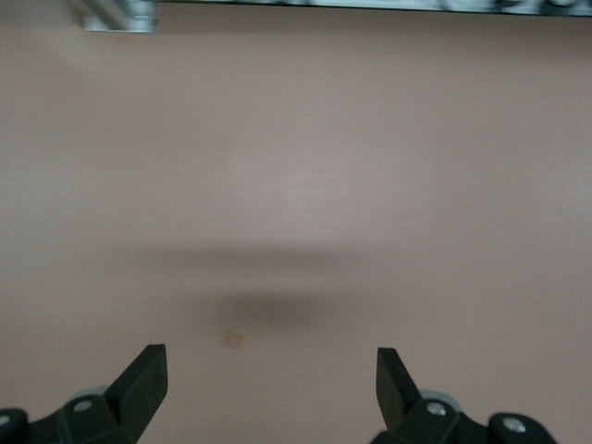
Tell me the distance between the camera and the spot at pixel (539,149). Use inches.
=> 19.4 inches
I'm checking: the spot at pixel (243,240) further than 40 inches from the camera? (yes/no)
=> no
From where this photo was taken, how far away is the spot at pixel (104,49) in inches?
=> 19.3 inches
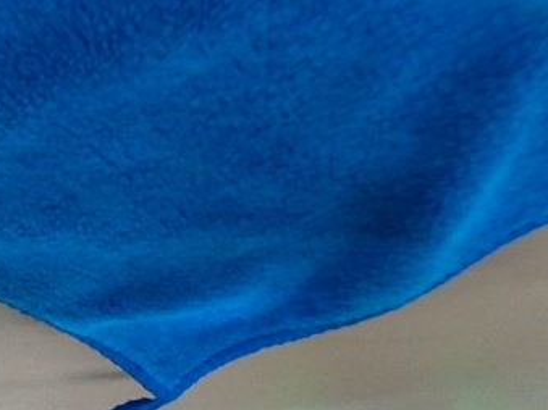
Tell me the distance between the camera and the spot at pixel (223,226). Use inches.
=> 5.8 inches
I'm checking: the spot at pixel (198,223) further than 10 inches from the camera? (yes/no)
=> no
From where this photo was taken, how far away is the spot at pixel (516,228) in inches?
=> 6.3 inches
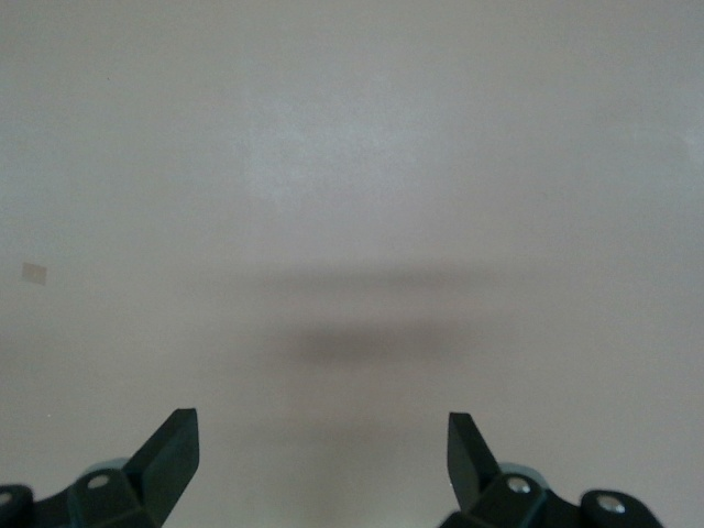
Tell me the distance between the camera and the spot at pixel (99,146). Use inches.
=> 20.5 inches
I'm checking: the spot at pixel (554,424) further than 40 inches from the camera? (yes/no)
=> no
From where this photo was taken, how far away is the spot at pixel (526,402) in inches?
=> 22.8 inches
